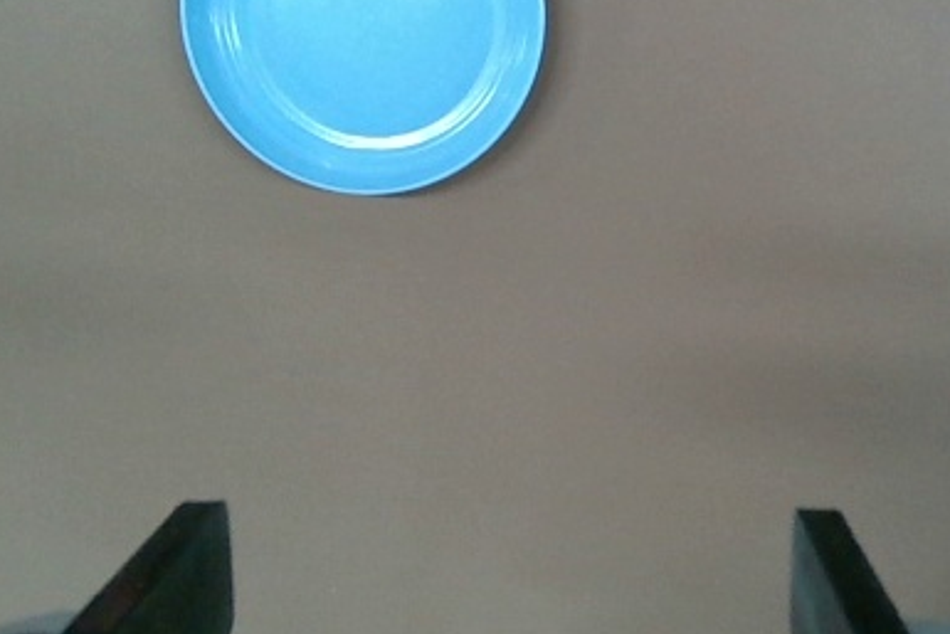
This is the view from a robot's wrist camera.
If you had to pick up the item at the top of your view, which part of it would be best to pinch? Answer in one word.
Rim
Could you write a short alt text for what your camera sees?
A blue plate, partly out of frame, lies on a plain grey-brown surface beyond two dark gripper fingers.
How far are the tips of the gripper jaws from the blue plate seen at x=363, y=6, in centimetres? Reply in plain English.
The distance from the fingertips to the blue plate seen at x=363, y=6 is 42.2 cm.
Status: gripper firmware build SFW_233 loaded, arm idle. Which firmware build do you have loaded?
SFW_233
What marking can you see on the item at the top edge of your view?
Shiny curved, concentric lines
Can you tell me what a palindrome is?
A palindrome is a word or phrase that reads the same forwards and backwards, such as 'level'.
